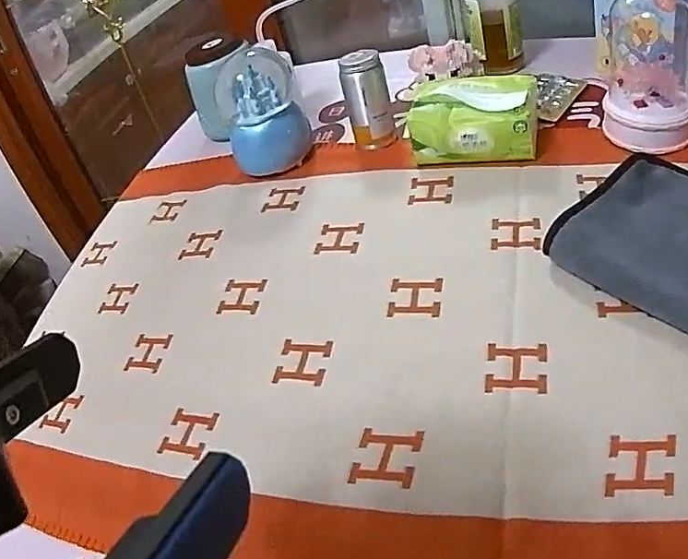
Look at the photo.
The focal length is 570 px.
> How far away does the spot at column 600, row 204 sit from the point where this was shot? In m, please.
0.468 metres.
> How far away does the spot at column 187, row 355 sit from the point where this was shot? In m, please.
0.521 metres.
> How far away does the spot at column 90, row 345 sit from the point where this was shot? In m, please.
0.580 metres.
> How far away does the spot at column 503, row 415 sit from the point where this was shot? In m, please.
0.380 metres.
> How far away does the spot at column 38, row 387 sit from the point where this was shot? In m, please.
0.143 metres.
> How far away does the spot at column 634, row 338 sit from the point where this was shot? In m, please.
0.387 metres.
